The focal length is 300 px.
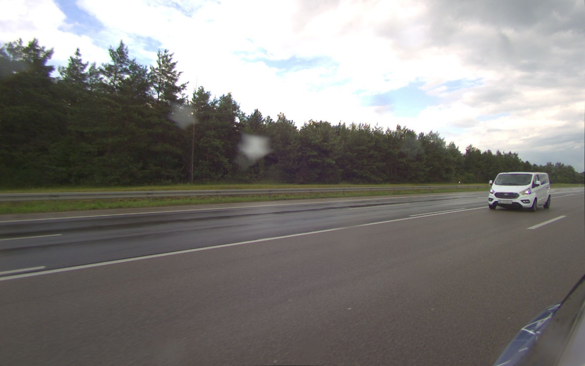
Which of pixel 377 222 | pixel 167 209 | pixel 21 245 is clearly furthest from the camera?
pixel 167 209

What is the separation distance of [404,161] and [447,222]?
37226 mm

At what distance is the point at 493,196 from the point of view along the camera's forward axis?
1597 cm

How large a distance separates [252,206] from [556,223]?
12.4 metres

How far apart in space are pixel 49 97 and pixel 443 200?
32618 millimetres

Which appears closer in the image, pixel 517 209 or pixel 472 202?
pixel 517 209

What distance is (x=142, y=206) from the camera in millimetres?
15392

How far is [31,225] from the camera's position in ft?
30.1

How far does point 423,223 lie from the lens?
34.2 feet

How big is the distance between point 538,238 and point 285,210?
353 inches

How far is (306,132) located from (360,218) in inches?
1073

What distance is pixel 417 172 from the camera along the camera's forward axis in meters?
46.9

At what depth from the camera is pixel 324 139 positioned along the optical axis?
122 feet

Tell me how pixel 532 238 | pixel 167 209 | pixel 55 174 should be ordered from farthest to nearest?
pixel 55 174
pixel 167 209
pixel 532 238

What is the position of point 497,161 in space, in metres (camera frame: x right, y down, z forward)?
(49.37, -4.07, 71.43)

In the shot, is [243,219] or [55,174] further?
[55,174]

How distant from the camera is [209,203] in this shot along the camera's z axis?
56.8ft

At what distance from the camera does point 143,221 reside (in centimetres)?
1030

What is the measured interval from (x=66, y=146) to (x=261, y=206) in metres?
20.4

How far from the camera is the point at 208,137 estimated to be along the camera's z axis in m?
27.3

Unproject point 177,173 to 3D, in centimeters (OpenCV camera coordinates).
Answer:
(-1019, -52, 2777)

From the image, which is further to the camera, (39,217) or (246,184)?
(246,184)

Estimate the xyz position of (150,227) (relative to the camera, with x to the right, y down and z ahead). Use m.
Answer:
(-4.07, 1.36, 8.91)
